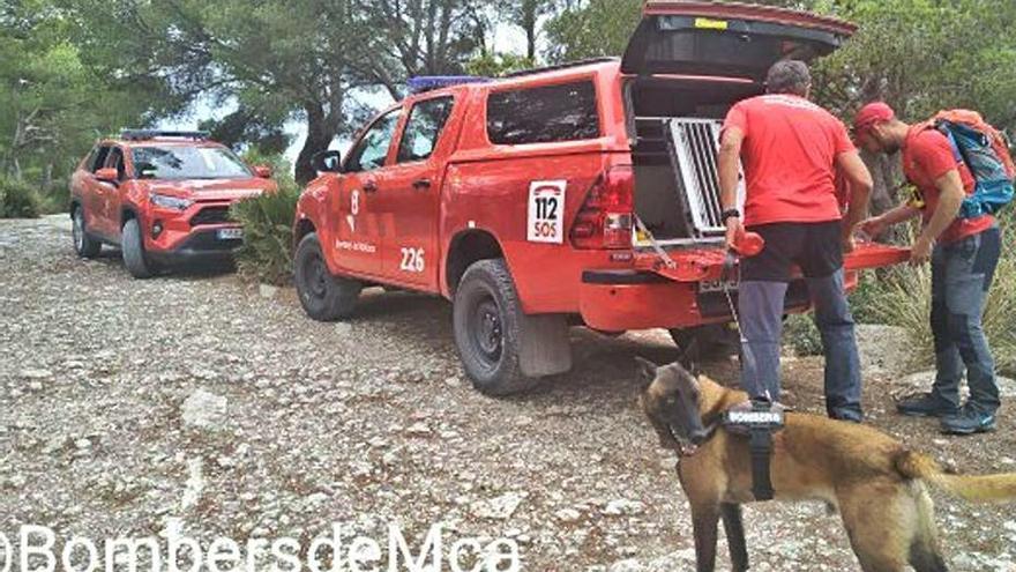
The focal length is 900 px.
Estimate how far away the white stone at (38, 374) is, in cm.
628.9
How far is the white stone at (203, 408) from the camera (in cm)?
550.8
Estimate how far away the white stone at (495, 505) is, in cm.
411.7
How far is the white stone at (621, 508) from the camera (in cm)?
406.2
